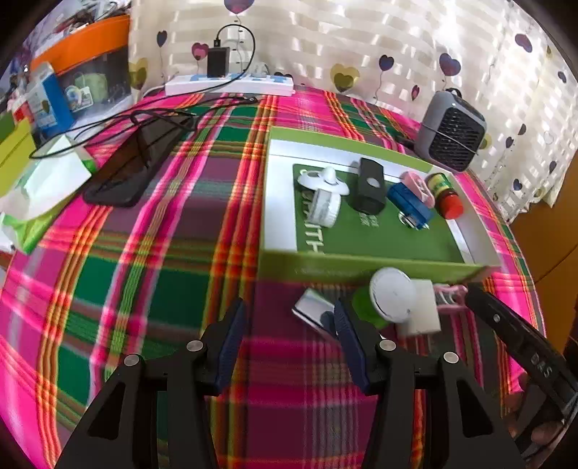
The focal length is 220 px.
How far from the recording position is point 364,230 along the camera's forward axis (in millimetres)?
181

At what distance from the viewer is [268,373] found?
0.110 meters

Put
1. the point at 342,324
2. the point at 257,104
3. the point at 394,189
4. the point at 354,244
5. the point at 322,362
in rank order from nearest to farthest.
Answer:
the point at 342,324 → the point at 322,362 → the point at 354,244 → the point at 394,189 → the point at 257,104

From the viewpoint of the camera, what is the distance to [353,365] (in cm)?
7.8

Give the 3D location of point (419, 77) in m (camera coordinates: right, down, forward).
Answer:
(0.320, -0.412, 0.355)

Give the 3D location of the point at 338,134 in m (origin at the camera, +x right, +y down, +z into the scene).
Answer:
(0.070, -0.154, 0.277)

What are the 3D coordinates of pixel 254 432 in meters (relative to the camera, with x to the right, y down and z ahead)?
(-0.018, 0.102, 0.089)

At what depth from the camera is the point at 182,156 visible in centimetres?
20.3

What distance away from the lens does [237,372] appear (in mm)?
108

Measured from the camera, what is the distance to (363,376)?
2.57 inches

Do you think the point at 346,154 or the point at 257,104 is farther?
the point at 257,104

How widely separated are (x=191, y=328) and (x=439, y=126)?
37.9cm

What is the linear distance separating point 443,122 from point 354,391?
0.348 meters

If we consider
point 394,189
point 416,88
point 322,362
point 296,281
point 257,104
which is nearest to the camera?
point 322,362

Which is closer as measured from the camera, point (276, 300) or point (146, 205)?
point (276, 300)

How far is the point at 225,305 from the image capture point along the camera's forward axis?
0.422 feet

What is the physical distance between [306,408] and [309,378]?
1.9 cm

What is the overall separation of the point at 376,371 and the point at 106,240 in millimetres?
197

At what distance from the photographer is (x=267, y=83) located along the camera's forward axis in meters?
0.329

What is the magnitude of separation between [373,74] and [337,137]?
1.194ft

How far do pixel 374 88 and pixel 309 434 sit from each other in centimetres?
60.9

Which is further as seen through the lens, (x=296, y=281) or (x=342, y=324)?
(x=296, y=281)

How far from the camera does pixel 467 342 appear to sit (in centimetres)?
13.5
